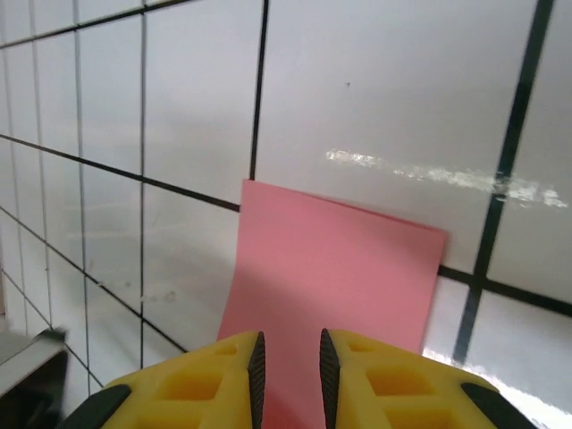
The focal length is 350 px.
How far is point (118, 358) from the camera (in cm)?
28.8
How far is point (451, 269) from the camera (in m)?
0.112
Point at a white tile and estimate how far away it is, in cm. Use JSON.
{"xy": [110, 58], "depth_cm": 23.7}
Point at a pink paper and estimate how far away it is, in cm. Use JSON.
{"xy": [323, 264], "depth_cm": 14.4}
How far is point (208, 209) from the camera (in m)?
0.188
